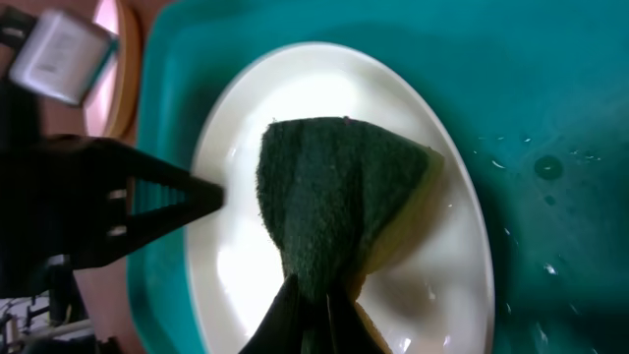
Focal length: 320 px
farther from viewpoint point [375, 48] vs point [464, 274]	point [375, 48]
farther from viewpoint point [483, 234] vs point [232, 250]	point [232, 250]
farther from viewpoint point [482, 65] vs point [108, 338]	point [108, 338]
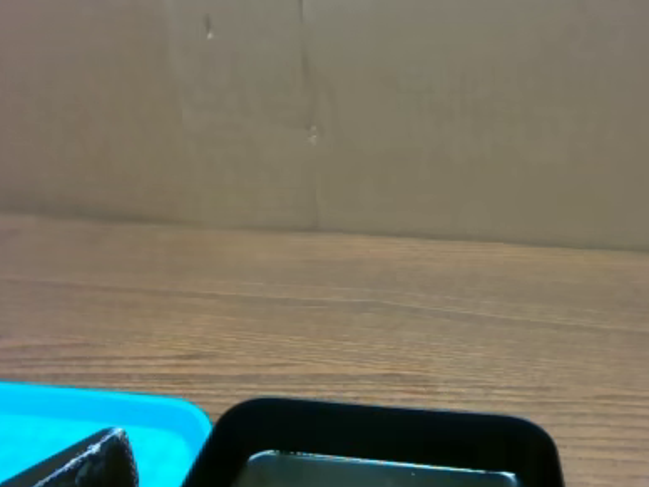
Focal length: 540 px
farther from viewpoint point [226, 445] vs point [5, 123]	point [5, 123]
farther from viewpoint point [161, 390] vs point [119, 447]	point [161, 390]
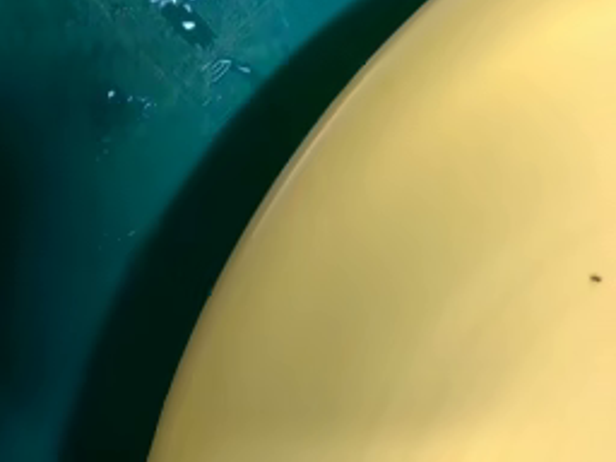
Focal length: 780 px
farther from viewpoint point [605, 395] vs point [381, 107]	point [605, 395]
